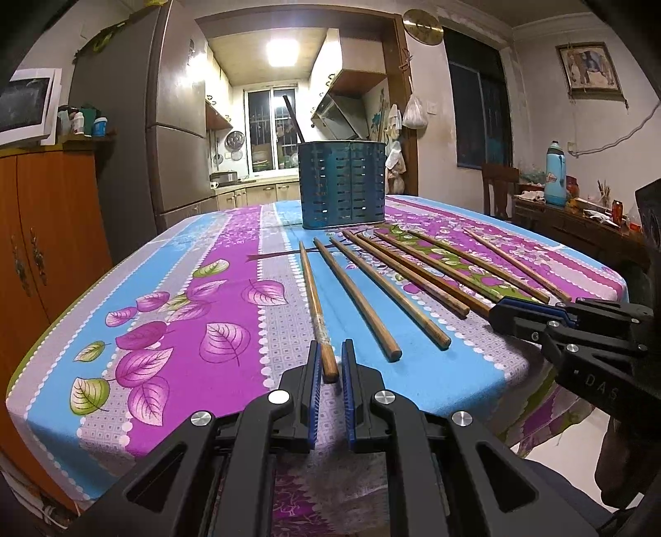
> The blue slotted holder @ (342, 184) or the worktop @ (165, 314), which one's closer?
the worktop
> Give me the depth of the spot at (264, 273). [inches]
approximately 9.6 in
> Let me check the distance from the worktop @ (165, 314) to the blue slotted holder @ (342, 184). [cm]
approximately 30.8 cm
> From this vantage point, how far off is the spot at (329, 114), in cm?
approximately 239.5 cm
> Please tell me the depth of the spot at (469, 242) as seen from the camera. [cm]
approximately 31.3 cm
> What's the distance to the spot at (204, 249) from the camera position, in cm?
approximately 34.3 cm
